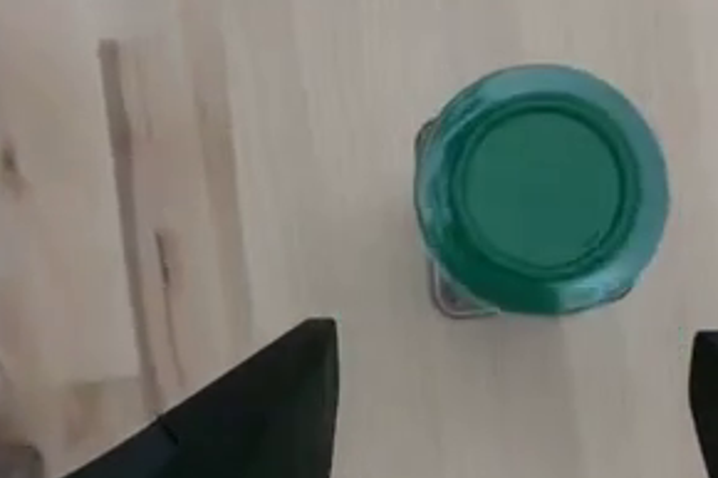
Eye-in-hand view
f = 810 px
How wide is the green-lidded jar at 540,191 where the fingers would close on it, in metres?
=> 0.045 metres
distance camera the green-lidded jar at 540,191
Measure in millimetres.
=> 140 millimetres
